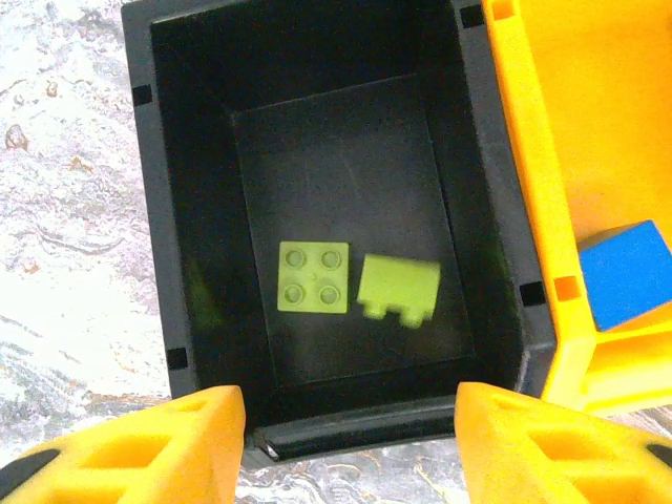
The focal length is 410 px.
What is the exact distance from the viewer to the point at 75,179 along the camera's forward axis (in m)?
0.226

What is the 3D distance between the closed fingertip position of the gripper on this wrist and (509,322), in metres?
0.067

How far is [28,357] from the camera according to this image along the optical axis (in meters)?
0.221

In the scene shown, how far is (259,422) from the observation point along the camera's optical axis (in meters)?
0.167

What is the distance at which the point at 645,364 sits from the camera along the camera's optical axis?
149 mm

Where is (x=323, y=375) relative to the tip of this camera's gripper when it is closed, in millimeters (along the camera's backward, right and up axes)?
(-109, -10, -25)

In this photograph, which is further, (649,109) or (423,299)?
(649,109)

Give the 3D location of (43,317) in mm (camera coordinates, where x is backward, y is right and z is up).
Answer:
(-222, -162, -35)

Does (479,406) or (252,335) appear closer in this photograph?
(479,406)

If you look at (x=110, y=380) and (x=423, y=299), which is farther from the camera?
(x=110, y=380)

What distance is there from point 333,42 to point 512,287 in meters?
0.121

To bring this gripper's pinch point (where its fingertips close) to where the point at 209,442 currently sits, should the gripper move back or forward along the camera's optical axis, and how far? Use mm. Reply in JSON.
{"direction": "back", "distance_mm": 20}

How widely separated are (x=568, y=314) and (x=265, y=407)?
0.128 meters

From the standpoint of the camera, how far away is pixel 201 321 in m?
0.142

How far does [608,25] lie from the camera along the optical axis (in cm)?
19.2

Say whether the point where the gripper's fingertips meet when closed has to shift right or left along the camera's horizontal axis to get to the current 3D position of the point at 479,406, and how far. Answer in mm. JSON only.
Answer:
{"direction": "right", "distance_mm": 25}

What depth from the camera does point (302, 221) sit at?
20.7cm

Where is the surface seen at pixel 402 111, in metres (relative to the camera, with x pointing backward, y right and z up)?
(-0.205, 0.031, 0.070)

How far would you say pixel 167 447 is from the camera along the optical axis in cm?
6.4

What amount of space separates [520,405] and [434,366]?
0.122m

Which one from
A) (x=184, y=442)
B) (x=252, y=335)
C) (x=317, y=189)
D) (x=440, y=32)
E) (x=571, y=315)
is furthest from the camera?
(x=317, y=189)

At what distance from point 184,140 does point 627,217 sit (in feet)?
0.646

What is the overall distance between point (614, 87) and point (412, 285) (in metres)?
0.139

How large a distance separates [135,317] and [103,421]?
0.189ft

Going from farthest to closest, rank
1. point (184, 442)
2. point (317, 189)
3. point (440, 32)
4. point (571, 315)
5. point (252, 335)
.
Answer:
point (317, 189), point (252, 335), point (440, 32), point (571, 315), point (184, 442)

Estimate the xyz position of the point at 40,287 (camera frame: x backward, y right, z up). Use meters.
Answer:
(-0.223, -0.165, -0.019)

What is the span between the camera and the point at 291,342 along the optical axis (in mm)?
204
